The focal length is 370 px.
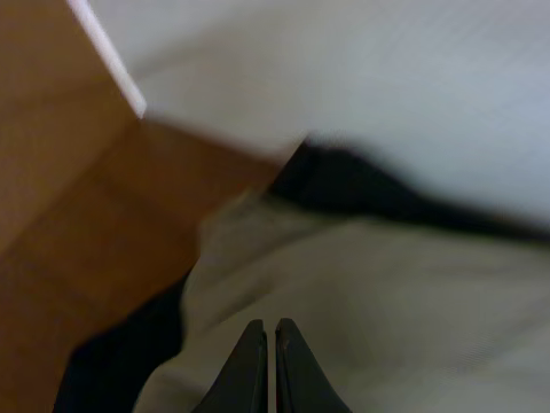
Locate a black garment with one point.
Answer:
(114, 367)

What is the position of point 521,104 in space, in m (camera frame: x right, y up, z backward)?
(0.097, 0.040, -0.145)

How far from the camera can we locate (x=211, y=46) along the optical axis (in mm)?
217

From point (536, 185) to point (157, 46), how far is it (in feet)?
0.77

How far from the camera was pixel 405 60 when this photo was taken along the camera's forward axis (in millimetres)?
157

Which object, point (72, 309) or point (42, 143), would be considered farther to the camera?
point (42, 143)

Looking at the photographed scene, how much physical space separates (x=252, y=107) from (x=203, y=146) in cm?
8.5

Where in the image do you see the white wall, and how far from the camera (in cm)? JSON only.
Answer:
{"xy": [424, 103], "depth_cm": 16.9}

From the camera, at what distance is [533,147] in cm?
15.7

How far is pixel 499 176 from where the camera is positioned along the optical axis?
178 millimetres

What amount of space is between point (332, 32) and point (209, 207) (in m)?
0.15

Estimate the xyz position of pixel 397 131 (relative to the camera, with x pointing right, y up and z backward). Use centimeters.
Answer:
(6.3, 3.9, -19.1)

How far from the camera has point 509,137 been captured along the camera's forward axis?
159 mm

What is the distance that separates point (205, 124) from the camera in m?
0.30

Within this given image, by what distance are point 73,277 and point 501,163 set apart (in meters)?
0.28

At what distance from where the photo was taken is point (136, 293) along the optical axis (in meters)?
0.25

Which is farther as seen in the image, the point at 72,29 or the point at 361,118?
the point at 72,29

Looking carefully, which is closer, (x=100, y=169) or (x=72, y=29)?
(x=72, y=29)

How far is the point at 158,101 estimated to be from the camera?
0.31 metres
